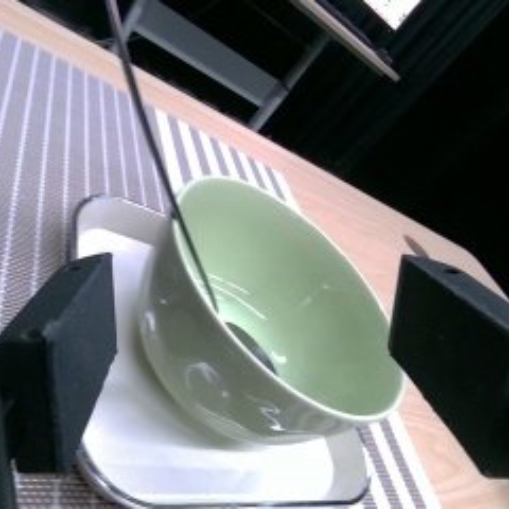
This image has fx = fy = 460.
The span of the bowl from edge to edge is 9.2 centimeters.
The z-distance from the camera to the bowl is 24.3 centimeters.
